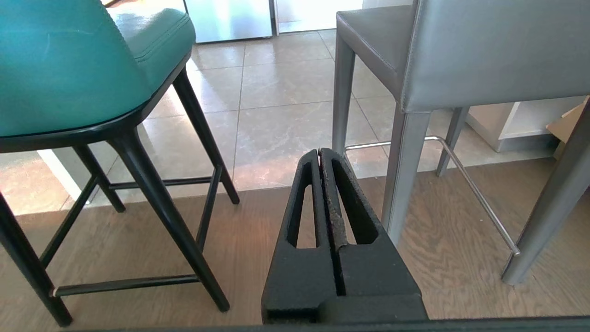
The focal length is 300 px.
What distance is point (221, 90) from the camera at? (Unit: cm)
175

What distance is point (415, 93) from the camera at? (Unit: cm)
40

What distance is point (355, 26) from the camera at? (Unit: cm)
59

